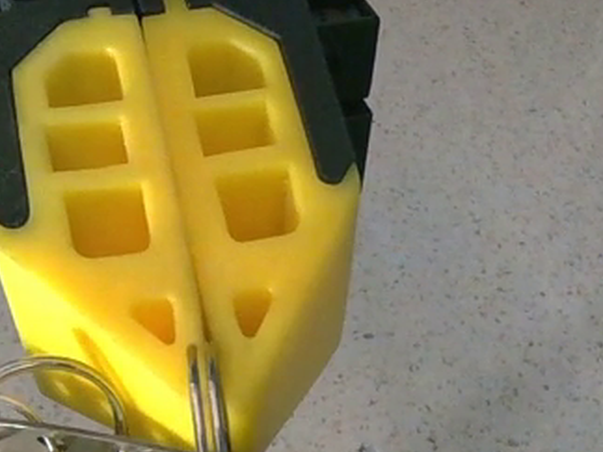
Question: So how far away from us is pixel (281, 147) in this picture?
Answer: around 10.2 centimetres

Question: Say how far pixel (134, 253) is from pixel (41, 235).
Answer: around 1.2 centimetres

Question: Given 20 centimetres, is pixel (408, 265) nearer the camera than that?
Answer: nope

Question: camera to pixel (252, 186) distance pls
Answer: around 10.0 centimetres

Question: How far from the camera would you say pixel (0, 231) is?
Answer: around 8.8 centimetres

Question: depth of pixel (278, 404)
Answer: around 9.1 centimetres

